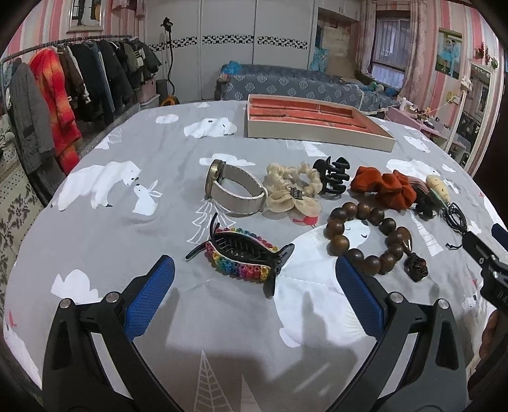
Does a tool sliding straight from the rainbow hair clip to the orange scrunchie seen at column 396, row 193 move toward the image's right edge?
yes
Excluding the object nearer the left edge of the view, which one remains, the orange scrunchie seen at column 396, row 193 or the rainbow hair clip?
the orange scrunchie
